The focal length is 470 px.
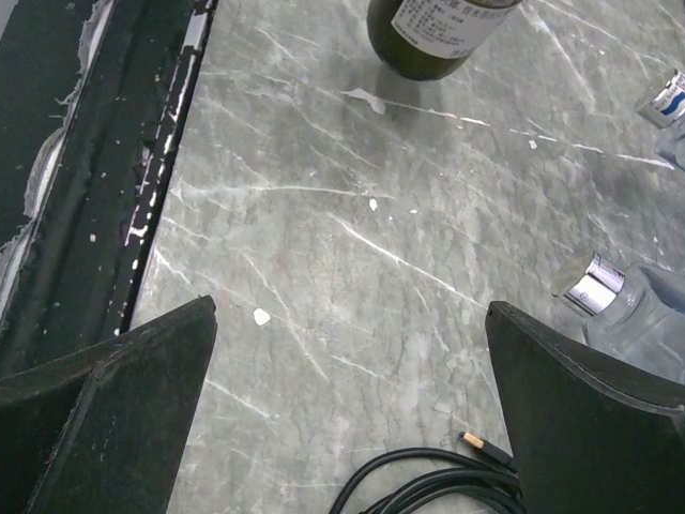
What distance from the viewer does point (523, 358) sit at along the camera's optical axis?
0.364 ft

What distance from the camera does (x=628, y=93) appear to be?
387 mm

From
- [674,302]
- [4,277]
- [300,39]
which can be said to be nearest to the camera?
[674,302]

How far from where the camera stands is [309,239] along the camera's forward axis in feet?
1.007

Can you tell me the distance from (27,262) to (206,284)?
100 mm

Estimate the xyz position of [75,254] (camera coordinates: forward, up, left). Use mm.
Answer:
(281, 2, 157)

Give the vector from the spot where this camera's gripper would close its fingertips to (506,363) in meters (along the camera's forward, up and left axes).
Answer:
(-0.024, -0.011, -0.043)

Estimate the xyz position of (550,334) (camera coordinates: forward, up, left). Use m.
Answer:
(0.108, -0.018, -0.050)

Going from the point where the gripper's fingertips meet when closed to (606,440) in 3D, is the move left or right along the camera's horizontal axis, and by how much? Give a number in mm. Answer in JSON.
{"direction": "right", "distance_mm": 41}

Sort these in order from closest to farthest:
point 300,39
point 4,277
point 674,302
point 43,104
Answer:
point 674,302
point 4,277
point 43,104
point 300,39

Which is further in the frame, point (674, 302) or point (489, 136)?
point (489, 136)

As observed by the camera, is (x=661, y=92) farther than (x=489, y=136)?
No

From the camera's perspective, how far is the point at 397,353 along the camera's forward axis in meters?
0.295

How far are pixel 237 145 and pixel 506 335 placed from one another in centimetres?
24.4

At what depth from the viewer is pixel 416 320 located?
0.303 metres

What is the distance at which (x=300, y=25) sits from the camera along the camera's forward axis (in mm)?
352

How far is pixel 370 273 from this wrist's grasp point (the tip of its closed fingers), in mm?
158

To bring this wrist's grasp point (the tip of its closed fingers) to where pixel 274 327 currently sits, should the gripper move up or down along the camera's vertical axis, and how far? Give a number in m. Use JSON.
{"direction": "down", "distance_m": 0.025}

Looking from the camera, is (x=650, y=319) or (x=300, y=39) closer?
(x=650, y=319)

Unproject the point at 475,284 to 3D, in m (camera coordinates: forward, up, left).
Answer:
(0.316, -0.019, -0.092)

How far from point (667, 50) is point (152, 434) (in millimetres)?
512

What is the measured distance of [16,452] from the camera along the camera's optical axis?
0.228ft

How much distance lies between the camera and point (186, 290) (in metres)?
0.286

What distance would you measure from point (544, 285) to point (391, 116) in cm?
16.6

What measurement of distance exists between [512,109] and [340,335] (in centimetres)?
22.6

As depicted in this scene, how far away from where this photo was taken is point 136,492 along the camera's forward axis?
0.103 m

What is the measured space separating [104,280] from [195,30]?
0.617 feet
